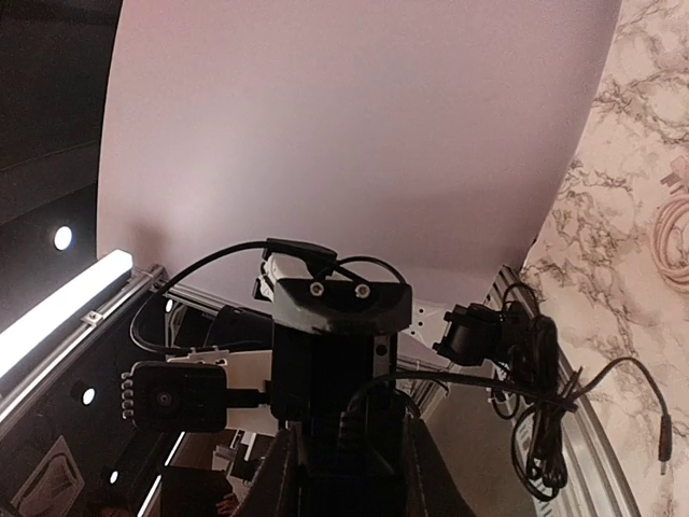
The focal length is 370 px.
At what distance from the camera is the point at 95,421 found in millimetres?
3118

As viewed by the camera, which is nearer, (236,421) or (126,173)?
(236,421)

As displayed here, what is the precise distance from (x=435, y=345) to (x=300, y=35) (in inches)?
22.20

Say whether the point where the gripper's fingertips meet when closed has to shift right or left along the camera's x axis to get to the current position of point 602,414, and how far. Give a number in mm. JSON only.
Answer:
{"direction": "right", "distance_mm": 292}

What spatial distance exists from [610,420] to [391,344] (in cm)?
30.9

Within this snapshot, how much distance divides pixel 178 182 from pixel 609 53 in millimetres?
857

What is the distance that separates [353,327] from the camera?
11.4 centimetres

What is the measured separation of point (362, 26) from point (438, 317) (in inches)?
19.64

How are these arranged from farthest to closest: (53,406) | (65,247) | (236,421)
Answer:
(53,406)
(65,247)
(236,421)

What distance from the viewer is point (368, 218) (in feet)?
2.29

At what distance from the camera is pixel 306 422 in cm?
17.0

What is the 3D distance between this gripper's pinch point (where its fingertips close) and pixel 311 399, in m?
0.08

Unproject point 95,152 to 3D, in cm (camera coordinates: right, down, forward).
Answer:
(-176.0, -75.6, 225.7)

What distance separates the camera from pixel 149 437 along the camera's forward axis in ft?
12.96

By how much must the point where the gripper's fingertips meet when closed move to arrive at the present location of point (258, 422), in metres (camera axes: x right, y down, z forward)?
(-0.042, 0.038, 0.089)

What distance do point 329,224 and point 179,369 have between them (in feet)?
1.85

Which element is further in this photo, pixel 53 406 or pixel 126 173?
pixel 53 406

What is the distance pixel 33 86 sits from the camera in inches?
61.03

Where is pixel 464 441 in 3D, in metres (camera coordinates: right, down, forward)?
(0.238, 0.343, 0.604)

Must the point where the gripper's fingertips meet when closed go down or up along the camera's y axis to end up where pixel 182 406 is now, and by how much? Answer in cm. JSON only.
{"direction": "down", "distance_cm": 2.4}

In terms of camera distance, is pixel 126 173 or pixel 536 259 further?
pixel 126 173

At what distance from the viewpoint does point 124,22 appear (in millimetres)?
594

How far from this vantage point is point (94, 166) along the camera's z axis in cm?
229.1

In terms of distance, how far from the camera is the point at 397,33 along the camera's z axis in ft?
1.84

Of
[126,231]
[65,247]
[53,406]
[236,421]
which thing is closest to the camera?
[236,421]

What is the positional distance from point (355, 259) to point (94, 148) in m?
2.49

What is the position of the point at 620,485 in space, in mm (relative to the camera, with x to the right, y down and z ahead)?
(277, 223, 238)
